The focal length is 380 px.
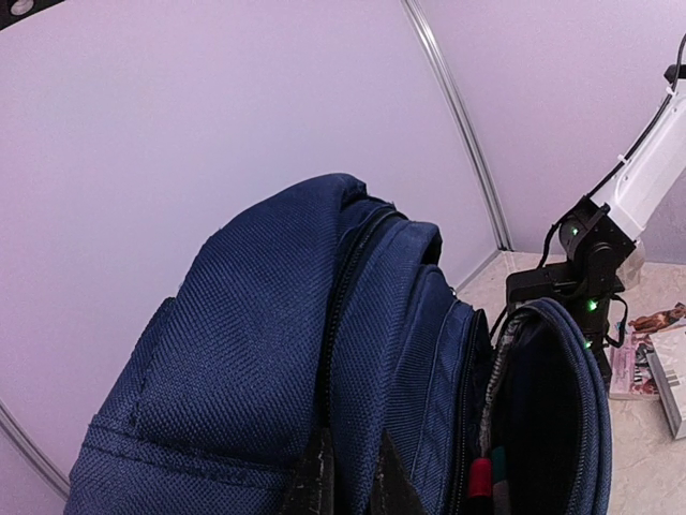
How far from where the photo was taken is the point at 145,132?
1.804 feet

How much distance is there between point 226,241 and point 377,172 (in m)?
0.74

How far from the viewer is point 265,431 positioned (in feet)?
0.25

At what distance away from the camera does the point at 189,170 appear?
1.960 feet

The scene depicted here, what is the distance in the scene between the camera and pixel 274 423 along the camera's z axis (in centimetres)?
7.8

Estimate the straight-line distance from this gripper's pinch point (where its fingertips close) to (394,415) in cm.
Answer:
2.5

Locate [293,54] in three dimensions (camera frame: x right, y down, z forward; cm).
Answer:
(-10.1, -40.6, 67.6)

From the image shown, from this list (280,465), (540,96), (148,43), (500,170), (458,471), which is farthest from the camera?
(500,170)

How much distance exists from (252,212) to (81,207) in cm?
56.3

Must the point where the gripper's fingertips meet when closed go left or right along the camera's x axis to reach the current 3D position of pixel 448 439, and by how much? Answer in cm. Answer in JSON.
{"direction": "right", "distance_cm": 4.0}

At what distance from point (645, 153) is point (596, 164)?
0.52m

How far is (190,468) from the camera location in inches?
2.76

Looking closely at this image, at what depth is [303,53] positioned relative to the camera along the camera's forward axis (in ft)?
2.26

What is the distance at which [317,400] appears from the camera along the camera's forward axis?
89mm

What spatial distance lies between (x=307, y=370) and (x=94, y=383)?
632mm

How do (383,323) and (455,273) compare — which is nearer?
(383,323)

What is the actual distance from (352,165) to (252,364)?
722 mm

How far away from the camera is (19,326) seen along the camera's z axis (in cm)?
45.3

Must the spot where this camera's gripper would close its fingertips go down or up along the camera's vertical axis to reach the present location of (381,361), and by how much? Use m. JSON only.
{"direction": "up", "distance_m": 0.026}

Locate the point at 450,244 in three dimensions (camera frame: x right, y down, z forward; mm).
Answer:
(271, -36, 937)

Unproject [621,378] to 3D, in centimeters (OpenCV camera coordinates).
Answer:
(40.3, 17.4, 42.9)

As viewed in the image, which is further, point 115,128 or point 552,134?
point 552,134

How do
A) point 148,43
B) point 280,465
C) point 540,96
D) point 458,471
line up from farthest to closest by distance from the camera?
point 540,96 → point 148,43 → point 458,471 → point 280,465

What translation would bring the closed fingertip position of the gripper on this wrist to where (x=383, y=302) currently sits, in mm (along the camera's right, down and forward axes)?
(9, -39, 7)

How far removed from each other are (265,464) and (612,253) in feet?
1.23

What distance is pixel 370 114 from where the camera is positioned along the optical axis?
78.6 centimetres

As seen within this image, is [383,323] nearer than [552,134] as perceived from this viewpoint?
Yes
